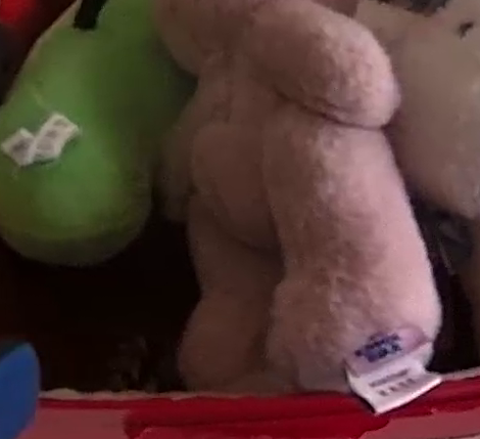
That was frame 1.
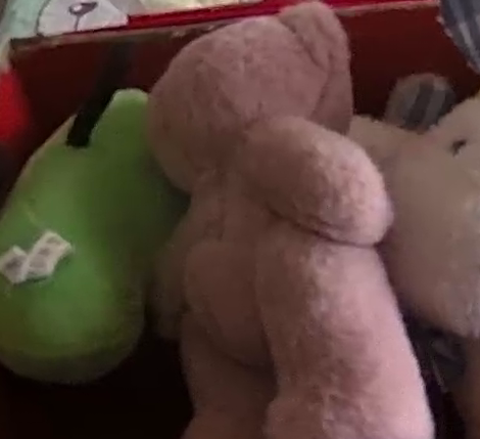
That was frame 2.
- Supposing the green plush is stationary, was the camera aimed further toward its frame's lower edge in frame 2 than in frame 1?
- No
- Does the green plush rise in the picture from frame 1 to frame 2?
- No
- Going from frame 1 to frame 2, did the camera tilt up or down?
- Up
